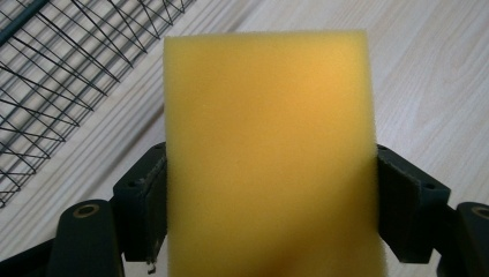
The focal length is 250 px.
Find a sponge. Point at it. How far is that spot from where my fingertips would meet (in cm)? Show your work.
Where the fingertips would meet: pixel (265, 155), depth ≈ 11.4 cm
Sponge: pixel (268, 156), depth ≈ 7.1 cm
Forward = object depth − fingertip depth = 7.1 − 11.4 = -4.3 cm
Right of the fingertips ≈ -0.3 cm
Down from the fingertips ≈ -0.2 cm
Straight-line distance = √(forward² + right² + down²) = √((-4.3)² + (-0.3)² + (-0.2)²) = 4.3 cm
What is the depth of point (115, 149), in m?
0.165
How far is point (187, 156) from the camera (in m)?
0.071
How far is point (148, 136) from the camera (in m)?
0.167
